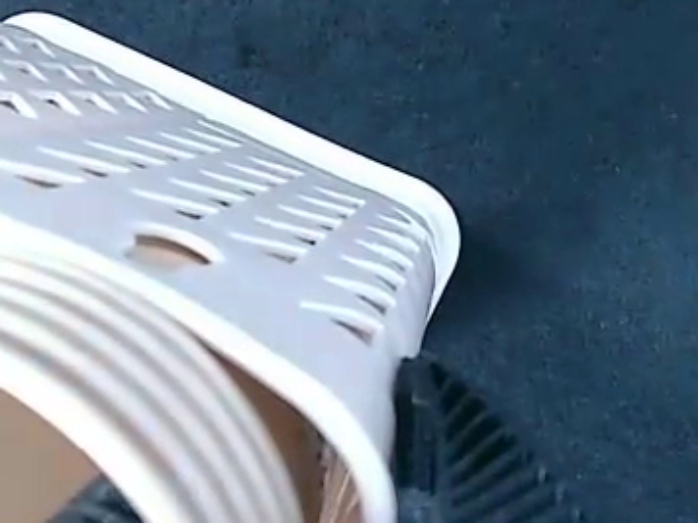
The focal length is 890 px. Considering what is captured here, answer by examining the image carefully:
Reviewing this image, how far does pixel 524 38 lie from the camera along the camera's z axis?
0.22 meters

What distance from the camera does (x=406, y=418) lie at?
0.385 feet

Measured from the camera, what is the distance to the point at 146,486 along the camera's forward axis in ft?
0.28

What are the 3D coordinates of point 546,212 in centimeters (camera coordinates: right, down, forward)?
(5.1, -1.3, 22.9)

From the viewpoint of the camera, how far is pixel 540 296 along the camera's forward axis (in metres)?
0.24

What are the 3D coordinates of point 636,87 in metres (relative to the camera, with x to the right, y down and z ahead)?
(0.071, -0.043, 0.216)

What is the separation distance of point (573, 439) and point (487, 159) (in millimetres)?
82

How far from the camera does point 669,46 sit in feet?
0.69

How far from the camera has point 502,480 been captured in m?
0.10

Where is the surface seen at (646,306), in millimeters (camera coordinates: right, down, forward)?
(78, 12, 232)

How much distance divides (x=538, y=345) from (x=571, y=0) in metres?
0.09

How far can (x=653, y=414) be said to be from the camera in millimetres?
239

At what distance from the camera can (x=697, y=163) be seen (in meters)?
0.22

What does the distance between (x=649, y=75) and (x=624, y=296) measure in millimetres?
58

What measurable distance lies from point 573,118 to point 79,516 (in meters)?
0.17

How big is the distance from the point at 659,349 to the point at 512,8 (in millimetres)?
97

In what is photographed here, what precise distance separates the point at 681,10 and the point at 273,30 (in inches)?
3.98

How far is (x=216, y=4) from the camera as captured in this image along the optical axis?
23.1 cm
